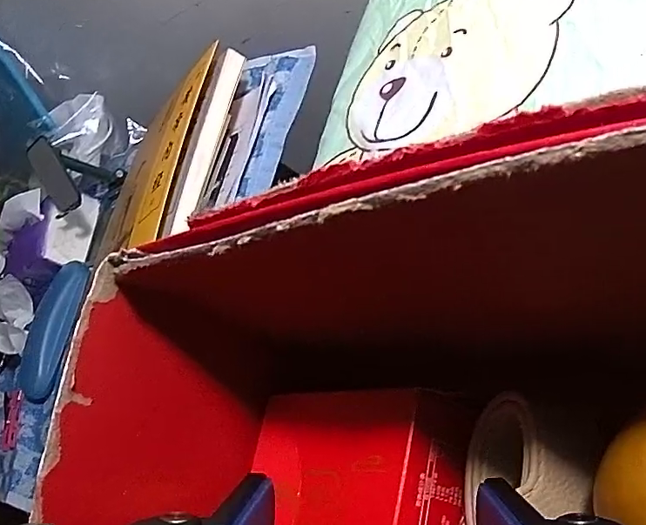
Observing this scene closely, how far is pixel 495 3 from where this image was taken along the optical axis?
0.36 metres

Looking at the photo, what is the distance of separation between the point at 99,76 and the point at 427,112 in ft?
1.71

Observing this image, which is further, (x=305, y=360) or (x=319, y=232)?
(x=305, y=360)

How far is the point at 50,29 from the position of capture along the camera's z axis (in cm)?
68.8

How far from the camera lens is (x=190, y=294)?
219 mm

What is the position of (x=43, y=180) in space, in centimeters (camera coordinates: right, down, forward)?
(-31.1, -9.6, 67.2)

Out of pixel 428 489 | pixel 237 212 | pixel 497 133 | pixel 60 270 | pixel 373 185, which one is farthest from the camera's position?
pixel 60 270

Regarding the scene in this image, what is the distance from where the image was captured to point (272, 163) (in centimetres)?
50.7

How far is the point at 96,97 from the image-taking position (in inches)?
28.74

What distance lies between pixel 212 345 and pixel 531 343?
0.12 meters

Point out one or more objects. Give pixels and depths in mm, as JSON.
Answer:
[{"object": "bear", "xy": [460, 60], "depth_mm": 355}, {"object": "white roll", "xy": [502, 451], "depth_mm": 194}]

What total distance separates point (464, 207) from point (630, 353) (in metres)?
0.08

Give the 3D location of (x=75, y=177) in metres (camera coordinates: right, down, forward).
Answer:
(-0.272, -0.097, 0.675)

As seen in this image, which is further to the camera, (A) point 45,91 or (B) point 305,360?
(A) point 45,91

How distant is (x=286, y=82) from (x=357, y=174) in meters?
0.42

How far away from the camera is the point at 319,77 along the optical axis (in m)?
0.64

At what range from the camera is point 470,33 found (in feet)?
1.18

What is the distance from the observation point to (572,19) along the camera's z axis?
30.6cm
